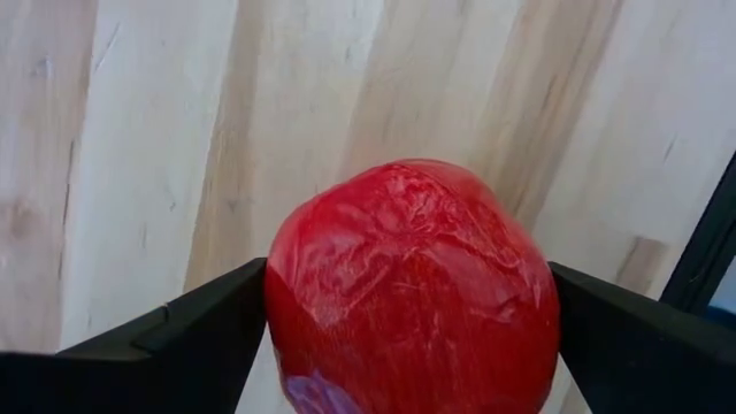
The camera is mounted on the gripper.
> fingertips to the glossy red fruit at (414, 276) under 9 centimeters?
(A) Yes (B) No
A
